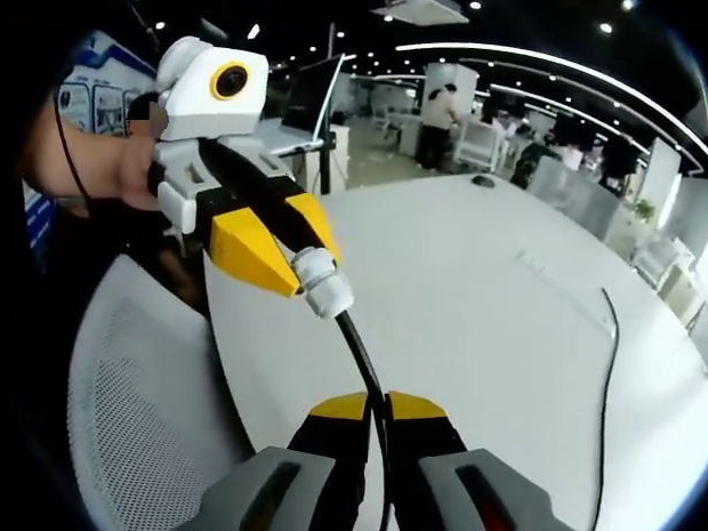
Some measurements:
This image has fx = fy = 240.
The photo places the surface at [471, 212] at a depth of 24 inches.
Measured from the camera, the surface at [310, 384] is 10 inches away.
The depth at the surface at [286, 434] is 8 inches.
In this image, the depth of the surface at [363, 90] is roughly 174 inches.
The surface at [211, 110] is at a depth of 4 inches.
